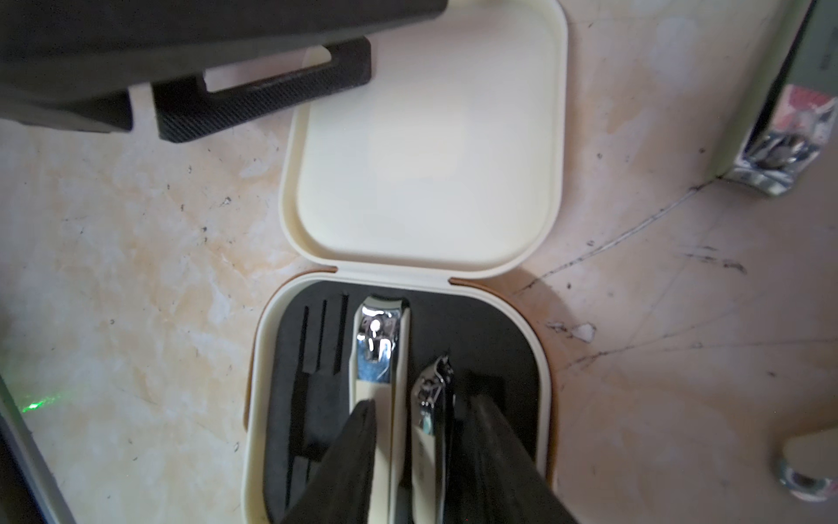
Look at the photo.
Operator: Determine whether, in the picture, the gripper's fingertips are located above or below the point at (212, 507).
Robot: above
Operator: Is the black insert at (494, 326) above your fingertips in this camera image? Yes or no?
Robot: yes
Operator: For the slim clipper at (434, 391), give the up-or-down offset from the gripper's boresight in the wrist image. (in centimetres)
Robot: 0.6 centimeters up
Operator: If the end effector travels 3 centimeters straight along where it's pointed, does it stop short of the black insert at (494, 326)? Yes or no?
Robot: no
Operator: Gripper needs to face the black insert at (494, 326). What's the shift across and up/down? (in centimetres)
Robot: 2.5 centimeters to the right / 2.5 centimeters up
